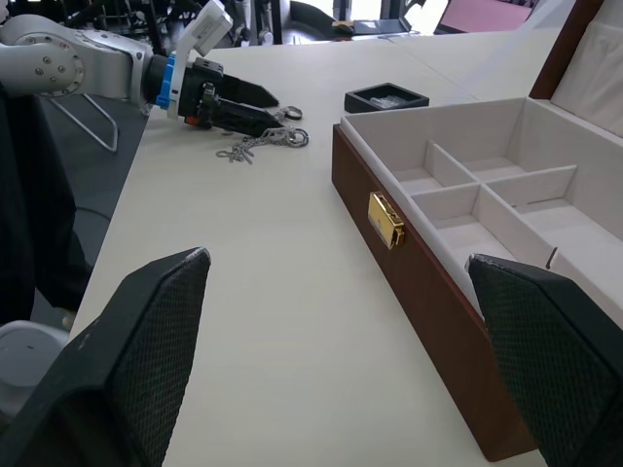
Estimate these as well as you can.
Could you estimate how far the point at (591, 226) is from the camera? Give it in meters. 0.263
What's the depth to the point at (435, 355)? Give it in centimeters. 18.4
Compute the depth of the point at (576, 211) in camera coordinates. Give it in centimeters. 27.6
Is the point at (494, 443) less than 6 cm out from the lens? Nope.
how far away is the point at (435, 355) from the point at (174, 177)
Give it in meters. 0.255
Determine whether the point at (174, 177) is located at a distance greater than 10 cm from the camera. Yep.
